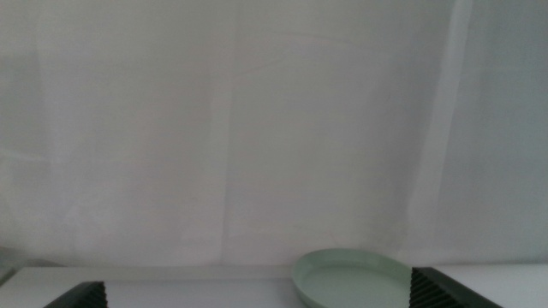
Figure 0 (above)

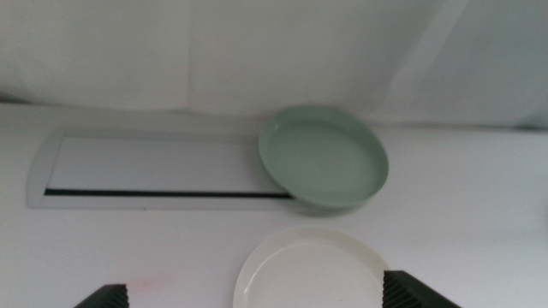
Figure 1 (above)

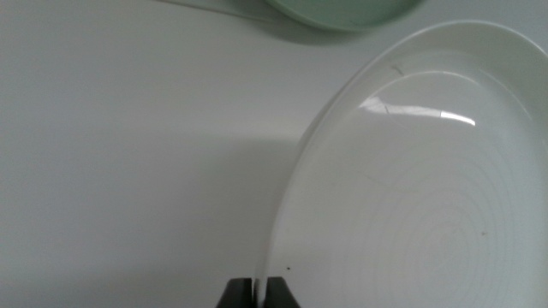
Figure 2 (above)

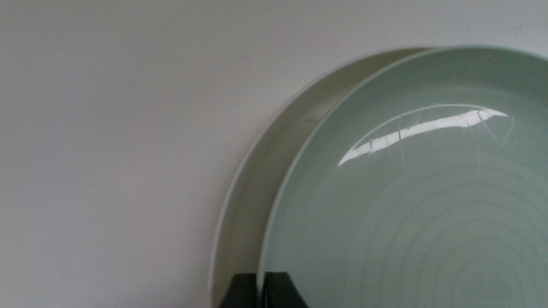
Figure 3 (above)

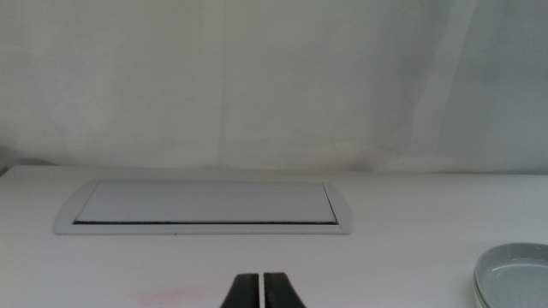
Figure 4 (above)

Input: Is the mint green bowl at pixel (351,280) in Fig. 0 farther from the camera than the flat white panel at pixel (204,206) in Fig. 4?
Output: Yes.
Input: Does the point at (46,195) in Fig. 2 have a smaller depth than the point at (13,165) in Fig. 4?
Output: Yes.
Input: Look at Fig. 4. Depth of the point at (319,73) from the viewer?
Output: Approx. 20.7 inches.
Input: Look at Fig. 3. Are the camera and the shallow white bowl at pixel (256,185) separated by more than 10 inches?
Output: No.
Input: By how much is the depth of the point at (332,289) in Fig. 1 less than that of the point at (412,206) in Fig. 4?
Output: 3.1 inches.
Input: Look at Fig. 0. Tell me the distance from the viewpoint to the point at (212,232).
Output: Approx. 22.8 inches.
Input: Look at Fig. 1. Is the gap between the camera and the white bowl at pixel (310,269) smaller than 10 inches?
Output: No.
